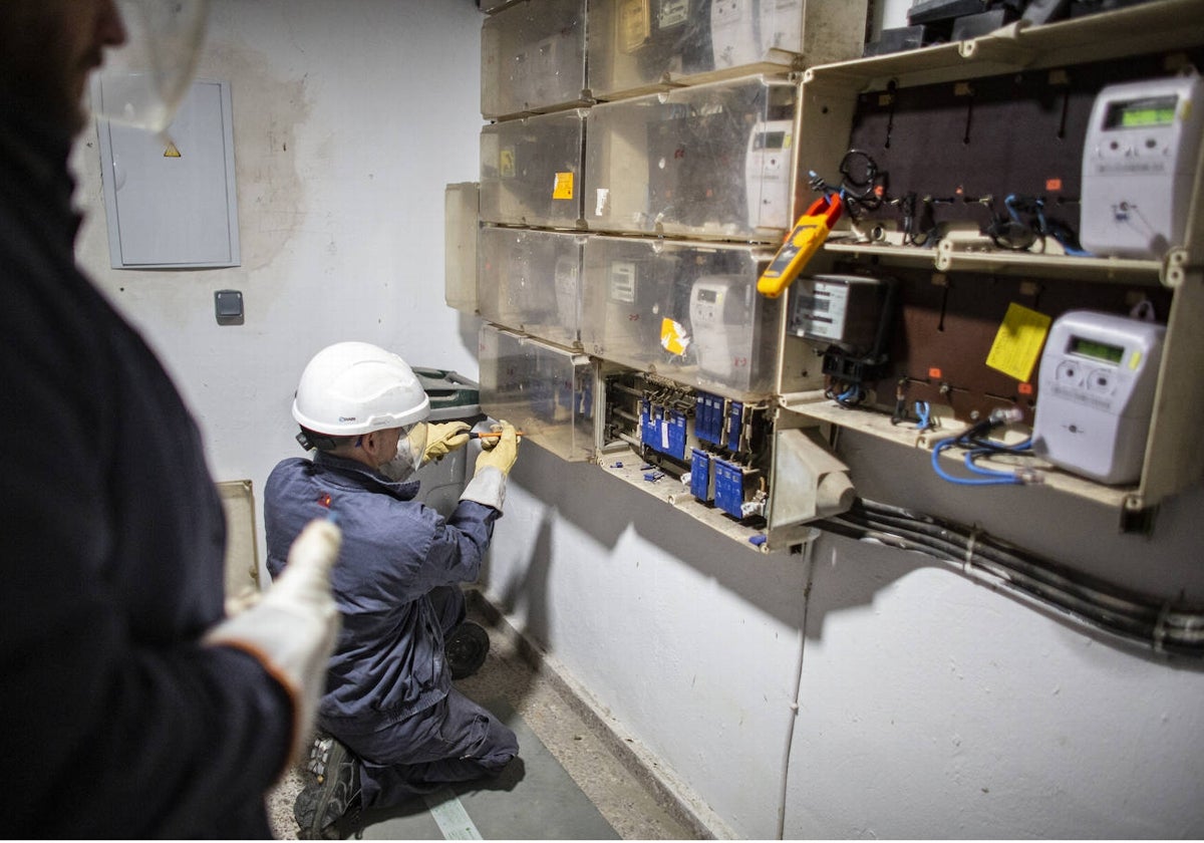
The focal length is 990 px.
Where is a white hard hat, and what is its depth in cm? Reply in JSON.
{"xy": [357, 391], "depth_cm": 204.4}
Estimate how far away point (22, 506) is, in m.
0.864
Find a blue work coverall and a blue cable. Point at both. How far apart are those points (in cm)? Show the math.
Blue work coverall: pixel (391, 625), depth ≈ 213.1 cm
Blue cable: pixel (968, 480), depth ≈ 146.0 cm
Difference in the image plane ≈ 105.7 cm
Depth difference = 213.1 - 146.0 = 67.1 cm
Total distance = sqrt(difference in the image plane^2 + depth difference^2) = sqrt(105.7^2 + 67.1^2) = 125.2 cm
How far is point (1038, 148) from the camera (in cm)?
139.1
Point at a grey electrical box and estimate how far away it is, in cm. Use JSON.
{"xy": [174, 185], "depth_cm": 245.8}
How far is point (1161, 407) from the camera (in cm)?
124.3
